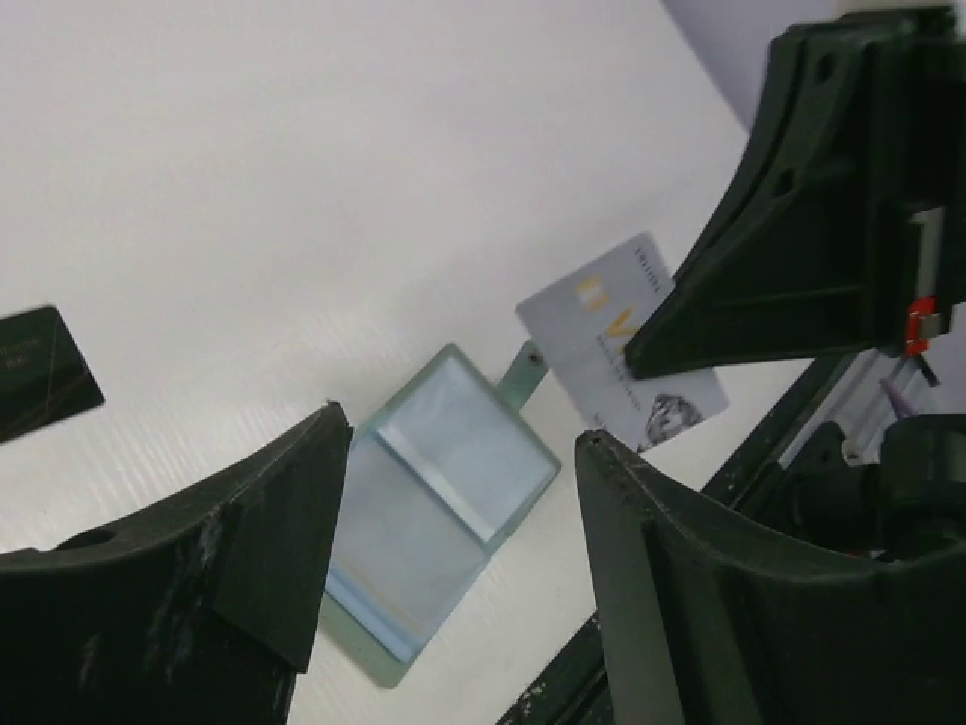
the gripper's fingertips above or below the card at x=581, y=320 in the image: below
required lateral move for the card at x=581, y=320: right
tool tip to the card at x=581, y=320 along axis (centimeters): 7.2
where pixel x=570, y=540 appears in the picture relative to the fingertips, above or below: below
